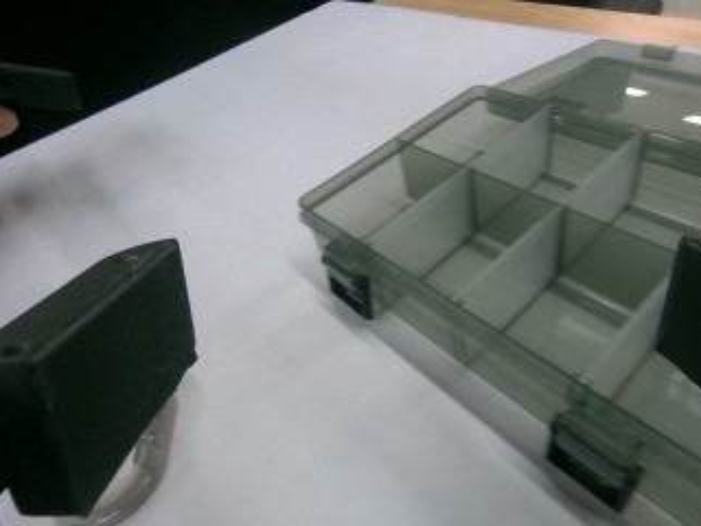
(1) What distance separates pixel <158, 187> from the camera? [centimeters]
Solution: 35.3 cm
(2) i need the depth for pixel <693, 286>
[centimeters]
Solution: 6.9 cm
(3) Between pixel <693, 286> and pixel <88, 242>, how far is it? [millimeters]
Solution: 338 mm
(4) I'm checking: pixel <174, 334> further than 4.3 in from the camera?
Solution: No
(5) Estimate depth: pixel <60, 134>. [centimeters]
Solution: 46.8 cm
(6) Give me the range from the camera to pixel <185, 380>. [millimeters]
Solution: 222 mm
